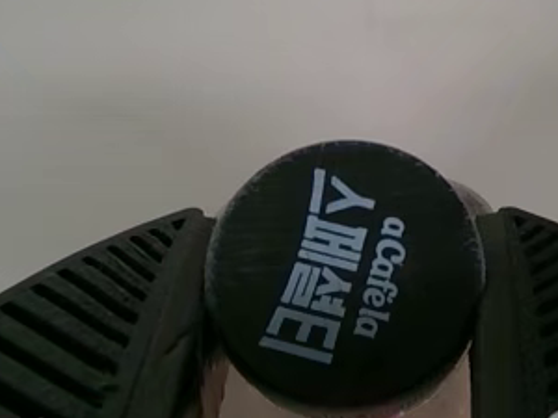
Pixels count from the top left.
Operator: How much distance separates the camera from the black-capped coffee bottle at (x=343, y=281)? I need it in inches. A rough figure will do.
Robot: 4 in
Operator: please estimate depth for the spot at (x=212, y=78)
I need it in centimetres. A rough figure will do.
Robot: 31 cm
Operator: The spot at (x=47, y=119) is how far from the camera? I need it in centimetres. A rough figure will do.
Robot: 31 cm
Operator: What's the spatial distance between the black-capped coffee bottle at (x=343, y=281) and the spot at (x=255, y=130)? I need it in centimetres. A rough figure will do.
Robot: 20 cm
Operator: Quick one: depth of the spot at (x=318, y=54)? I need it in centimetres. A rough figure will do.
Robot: 31 cm
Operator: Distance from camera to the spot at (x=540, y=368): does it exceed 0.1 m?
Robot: No
